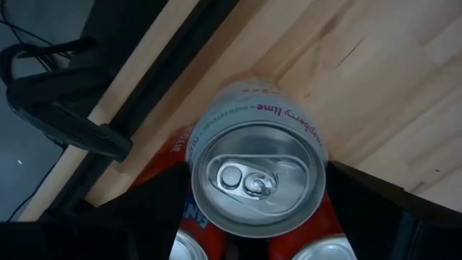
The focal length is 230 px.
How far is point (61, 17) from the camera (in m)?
0.975
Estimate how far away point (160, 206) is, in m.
0.076
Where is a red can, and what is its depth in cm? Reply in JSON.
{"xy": [199, 230], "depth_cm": 10.8}
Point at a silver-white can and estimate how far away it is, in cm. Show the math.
Pixel: (257, 154)
Edge pixels: (203, 117), (311, 215)
Apparent size = sqrt((311 - 203)^2 + (215 - 117)^2) = 146 px
True size: about 6.1 cm
Depth = focal length * true size / apparent size = 230 * 6.1 / 146 = 9.6 cm
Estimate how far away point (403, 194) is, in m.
0.072
